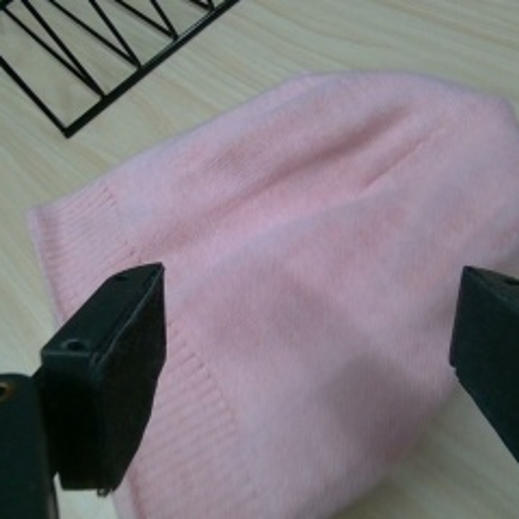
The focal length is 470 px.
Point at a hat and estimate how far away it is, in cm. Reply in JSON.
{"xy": [314, 269], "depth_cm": 17.6}
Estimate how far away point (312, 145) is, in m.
0.195
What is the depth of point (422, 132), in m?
0.184
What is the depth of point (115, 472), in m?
0.072
